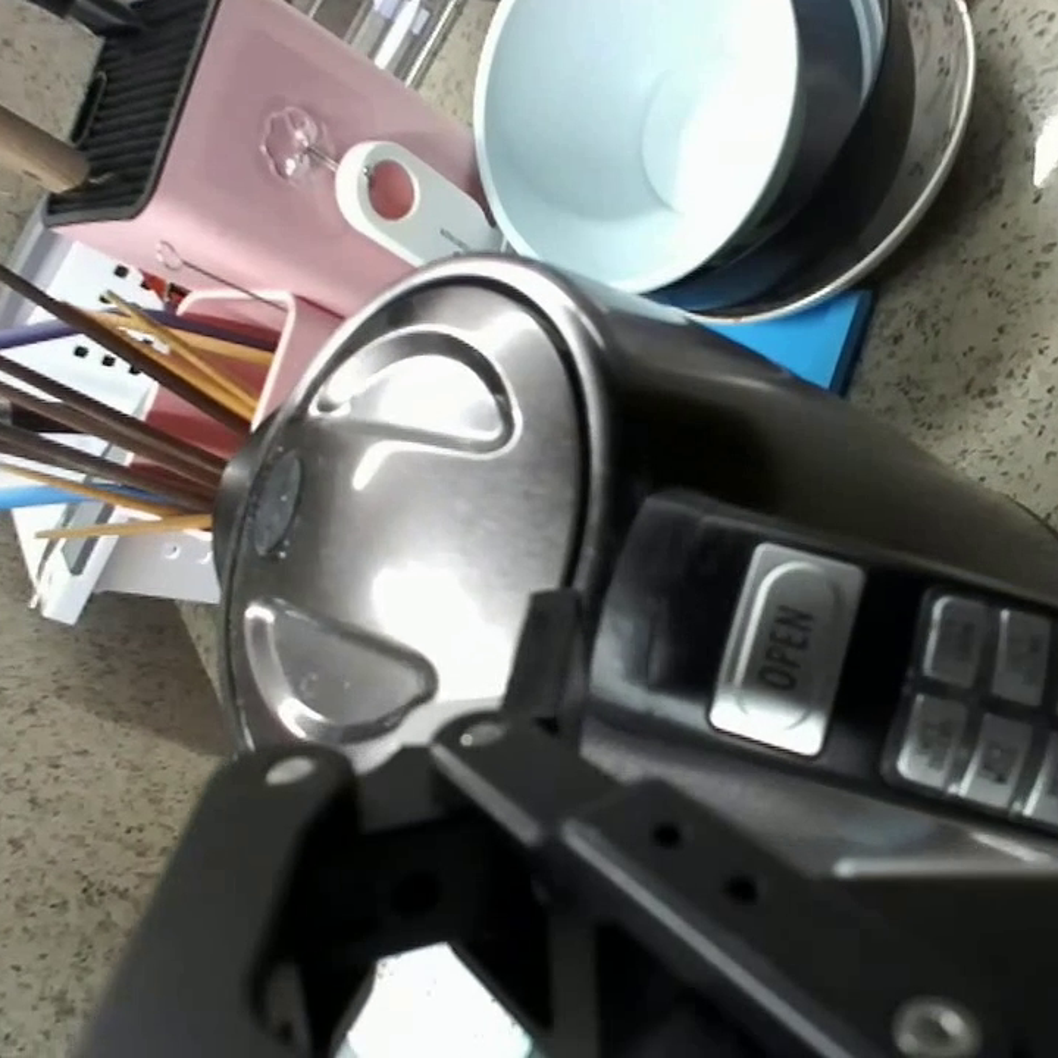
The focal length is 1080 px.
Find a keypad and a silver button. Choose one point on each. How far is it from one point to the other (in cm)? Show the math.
Keypad: at (1033, 739), depth ≈ 16.5 cm
Silver button: at (779, 678), depth ≈ 16.4 cm
Gap across the image ≈ 4.0 cm
Depth gap = 16.5 - 16.4 = 0.1 cm
Straight-line distance = sqrt(gap across the image^2 + depth gap^2) = sqrt(4.0^2 + 0.1^2) = 4.0 cm
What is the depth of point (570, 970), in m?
0.096
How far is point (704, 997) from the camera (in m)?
0.080
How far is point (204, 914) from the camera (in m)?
0.088
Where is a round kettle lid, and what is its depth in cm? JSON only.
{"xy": [407, 504], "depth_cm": 19.8}
